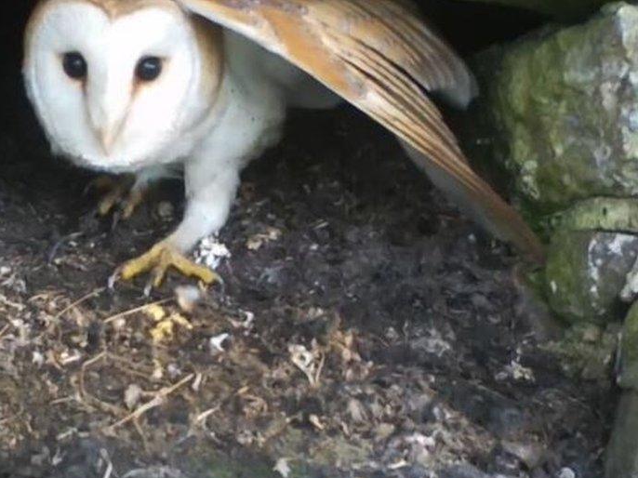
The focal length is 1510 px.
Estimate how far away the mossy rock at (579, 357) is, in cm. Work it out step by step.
Endpoints: (540, 347), (617, 347)
Physical size ≈ 12.9 cm
Size in pixels = 617 - 540 = 77 px
Depth = focal length × physical size / size in pixels = 1510 × 12.9 / 77 = 253.0 cm
